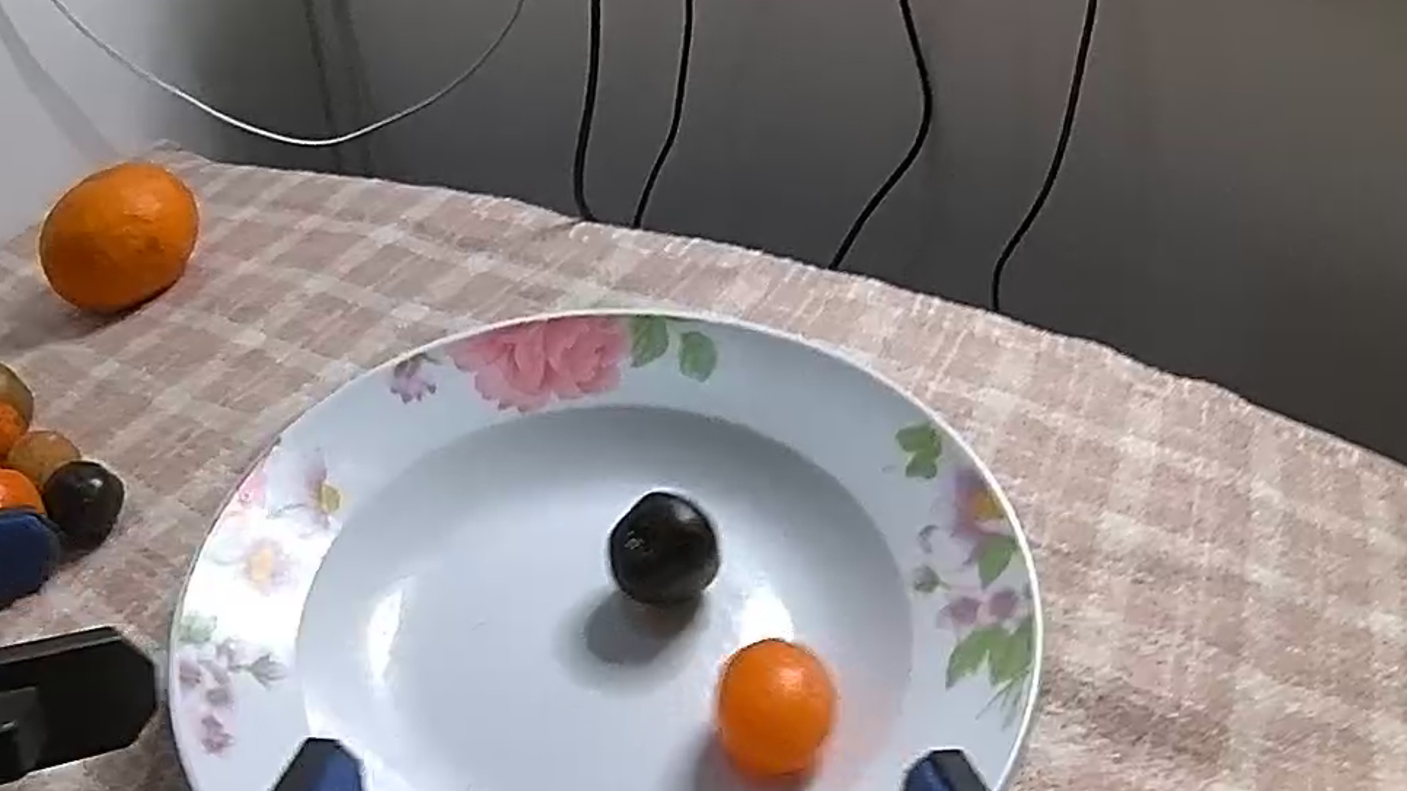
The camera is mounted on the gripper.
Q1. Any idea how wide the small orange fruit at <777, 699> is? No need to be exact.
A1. ~1 in

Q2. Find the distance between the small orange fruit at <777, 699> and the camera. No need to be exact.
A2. ~6 in

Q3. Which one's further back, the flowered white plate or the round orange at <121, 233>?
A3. The round orange

